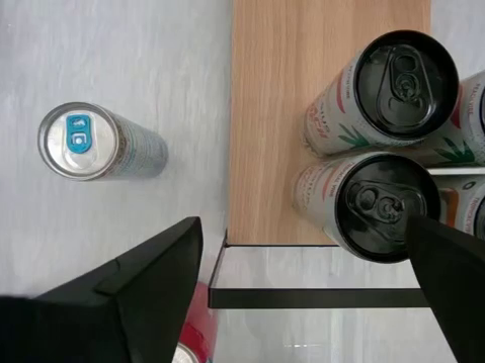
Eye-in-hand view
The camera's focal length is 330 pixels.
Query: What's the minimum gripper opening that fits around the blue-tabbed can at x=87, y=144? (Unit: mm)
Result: roughly 47 millimetres
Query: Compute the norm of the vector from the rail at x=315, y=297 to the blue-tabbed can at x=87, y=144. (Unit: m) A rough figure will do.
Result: 0.17 metres
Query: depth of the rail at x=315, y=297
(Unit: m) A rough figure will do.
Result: 0.18 metres, roughly.
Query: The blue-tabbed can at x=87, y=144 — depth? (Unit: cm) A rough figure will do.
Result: I'd estimate 21 centimetres.
